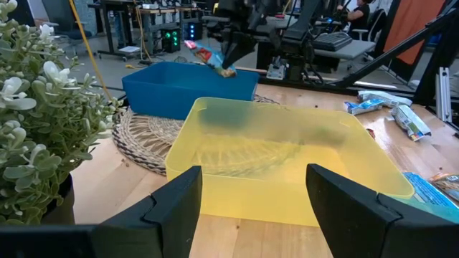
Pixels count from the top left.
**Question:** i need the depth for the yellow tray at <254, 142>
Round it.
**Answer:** It's about 0.41 m away.

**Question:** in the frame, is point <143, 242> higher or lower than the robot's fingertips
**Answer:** In the frame, point <143, 242> appears lower than the robot's fingertips.

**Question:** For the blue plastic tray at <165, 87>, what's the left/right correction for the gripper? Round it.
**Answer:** Probably 0.13 m to the left.

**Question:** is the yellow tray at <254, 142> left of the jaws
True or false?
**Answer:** false

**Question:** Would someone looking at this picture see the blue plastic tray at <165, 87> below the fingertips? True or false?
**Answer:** False.

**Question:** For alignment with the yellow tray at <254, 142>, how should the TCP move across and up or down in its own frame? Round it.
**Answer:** It's 0.03 m to the right and 0.10 m down.

